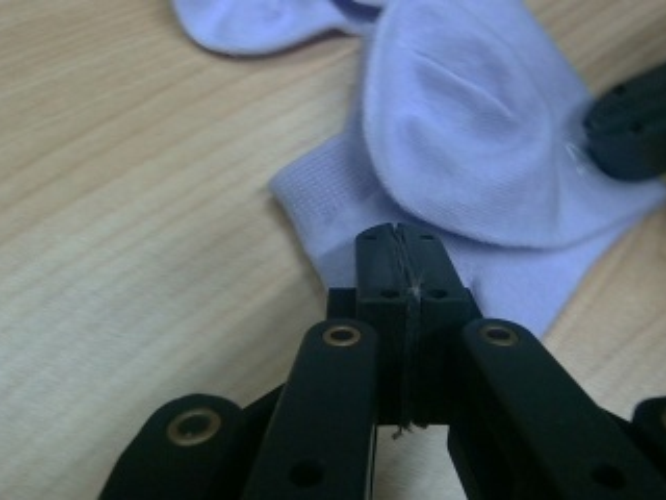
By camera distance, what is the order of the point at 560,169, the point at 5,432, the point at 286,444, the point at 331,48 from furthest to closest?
the point at 331,48 → the point at 560,169 → the point at 5,432 → the point at 286,444

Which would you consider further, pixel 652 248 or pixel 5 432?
pixel 652 248

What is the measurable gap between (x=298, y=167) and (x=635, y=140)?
90mm

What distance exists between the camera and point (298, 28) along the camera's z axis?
0.140m

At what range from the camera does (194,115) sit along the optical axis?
0.420 feet

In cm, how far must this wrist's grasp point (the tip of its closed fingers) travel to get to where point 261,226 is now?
3.6

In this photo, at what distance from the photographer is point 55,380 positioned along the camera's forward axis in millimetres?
97

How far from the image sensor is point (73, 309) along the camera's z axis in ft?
0.340

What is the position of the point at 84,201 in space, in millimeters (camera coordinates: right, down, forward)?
(-62, -12, 114)

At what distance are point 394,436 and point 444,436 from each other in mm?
12

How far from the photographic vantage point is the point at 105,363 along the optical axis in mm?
100

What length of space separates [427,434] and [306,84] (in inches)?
4.05

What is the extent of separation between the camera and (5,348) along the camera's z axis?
0.324 feet

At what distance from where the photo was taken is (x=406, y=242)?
9.1 centimetres

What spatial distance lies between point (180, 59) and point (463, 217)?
9.6cm

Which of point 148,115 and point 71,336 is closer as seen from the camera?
point 71,336

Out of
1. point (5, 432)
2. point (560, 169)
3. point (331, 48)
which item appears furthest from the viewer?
point (331, 48)

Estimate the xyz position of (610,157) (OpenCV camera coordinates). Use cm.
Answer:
(7.9, -2.6, 12.5)

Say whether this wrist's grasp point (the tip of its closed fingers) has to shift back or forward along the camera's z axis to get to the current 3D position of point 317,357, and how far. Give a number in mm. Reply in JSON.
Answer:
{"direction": "back", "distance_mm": 48}

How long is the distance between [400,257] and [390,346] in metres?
0.019

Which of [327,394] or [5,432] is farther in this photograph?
[5,432]

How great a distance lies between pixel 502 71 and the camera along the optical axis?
127 millimetres

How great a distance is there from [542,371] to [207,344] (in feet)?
0.236

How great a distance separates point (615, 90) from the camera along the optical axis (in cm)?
12.6

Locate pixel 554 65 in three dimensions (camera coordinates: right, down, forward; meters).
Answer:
(0.071, -0.059, 0.141)

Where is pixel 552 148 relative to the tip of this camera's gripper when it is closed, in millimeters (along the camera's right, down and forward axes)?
(46, -35, 9)

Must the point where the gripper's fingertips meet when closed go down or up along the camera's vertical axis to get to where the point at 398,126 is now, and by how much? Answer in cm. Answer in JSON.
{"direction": "up", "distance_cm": 3.8}
